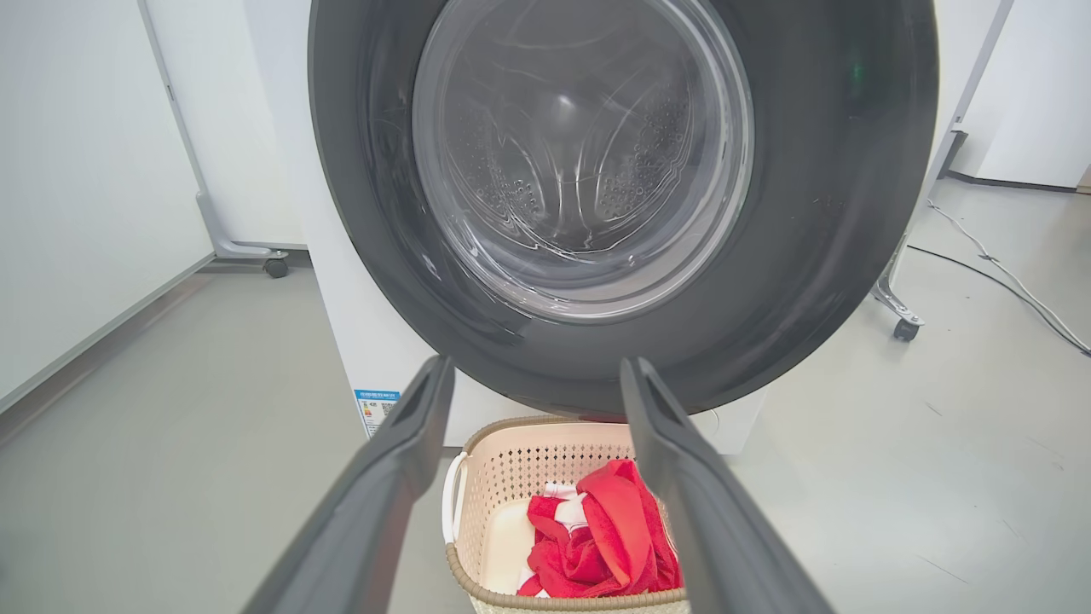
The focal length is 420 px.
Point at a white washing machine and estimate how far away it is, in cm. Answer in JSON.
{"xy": [603, 177], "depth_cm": 45.2}
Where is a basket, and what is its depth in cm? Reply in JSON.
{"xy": [524, 453], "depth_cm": 52.8}
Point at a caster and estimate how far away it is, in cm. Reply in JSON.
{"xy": [274, 267], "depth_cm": 109.2}
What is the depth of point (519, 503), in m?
0.55
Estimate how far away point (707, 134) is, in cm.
39.6
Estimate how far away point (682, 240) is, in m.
0.43
